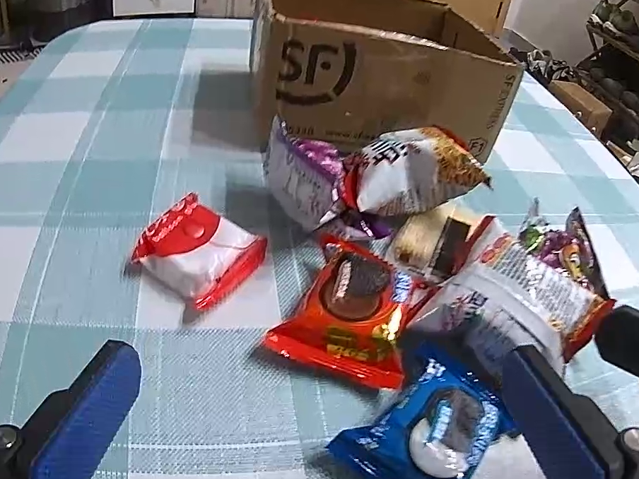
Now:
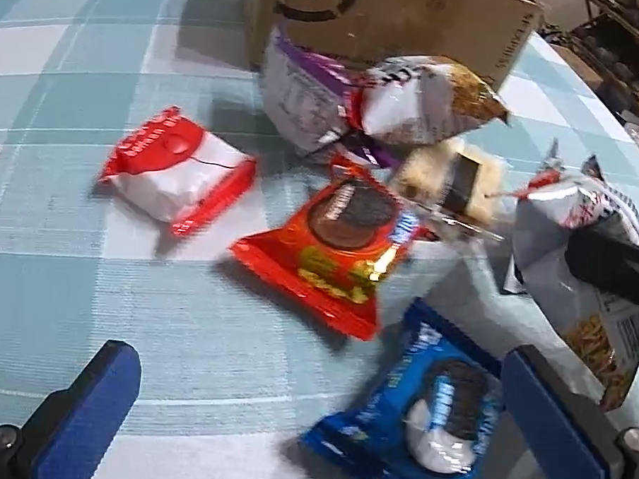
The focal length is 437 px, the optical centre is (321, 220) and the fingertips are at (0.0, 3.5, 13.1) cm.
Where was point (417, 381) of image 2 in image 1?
[421, 404]
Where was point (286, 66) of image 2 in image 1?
[286, 156]
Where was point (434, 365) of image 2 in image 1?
[437, 392]
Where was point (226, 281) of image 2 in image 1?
[242, 345]
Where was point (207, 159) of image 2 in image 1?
[222, 242]
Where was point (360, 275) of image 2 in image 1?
[379, 339]
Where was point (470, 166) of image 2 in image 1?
[460, 228]
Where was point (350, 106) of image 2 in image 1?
[345, 187]
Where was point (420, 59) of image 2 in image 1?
[410, 134]
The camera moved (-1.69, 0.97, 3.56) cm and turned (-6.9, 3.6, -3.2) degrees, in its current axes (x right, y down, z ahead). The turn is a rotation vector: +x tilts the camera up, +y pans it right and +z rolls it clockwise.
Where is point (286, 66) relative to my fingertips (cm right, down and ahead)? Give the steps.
Match in image 1: (286, 156)
Lens distortion: too large to triangulate
Estimated depth ≈ 22.3 cm
Right of the camera ≈ -1.9 cm
Down from the camera ≈ -8.3 cm
Offset = (right, down, depth) - fingertips = (-1.9, -8.3, 22.3) - (0.0, 3.5, 13.1) = (-1.9, -11.8, 9.2) cm
Would the fingertips close on that exact spot? no
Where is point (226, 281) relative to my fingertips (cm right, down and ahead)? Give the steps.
Match in image 1: (242, 345)
Lens distortion: small
Corrected for the turn = (242, 345) rotated by (6.9, -3.6, 3.2) degrees = (210, 286)
Shift in x = 210 - 226 = -16 px
Pixels from centre = 210 - 321 = -111 px
Depth = (focal length * move right - pixels from centre * move ahead) / shift = (437 * (-1.69) - (-111) * 3.56) / (-16) = (-738.53 - (-395.16)) / (-16) = -343.37 / (-16) = 21.5 cm
Right of the camera ≈ -4.8 cm
Down from the camera ≈ 3.1 cm
Offset = (right, down, depth) - fingertips = (-4.8, 3.1, 21.5) - (0.0, 3.5, 13.1) = (-4.8, -0.4, 8.4) cm
Would the fingertips close on that exact spot? no
